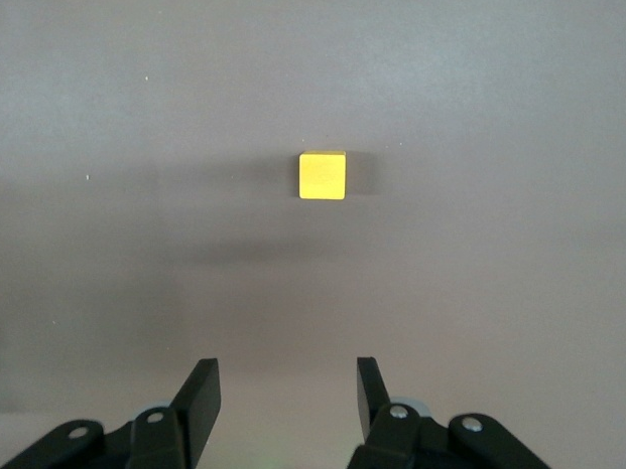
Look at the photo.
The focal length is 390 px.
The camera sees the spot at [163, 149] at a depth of forty-eight centimetres.
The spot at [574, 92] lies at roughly forty-one centimetres from the camera.
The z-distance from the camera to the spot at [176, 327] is fifty-six centimetres.
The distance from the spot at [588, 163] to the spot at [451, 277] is twenty centimetres.
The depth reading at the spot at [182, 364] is fifty-eight centimetres.
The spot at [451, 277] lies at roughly forty-nine centimetres from the camera.
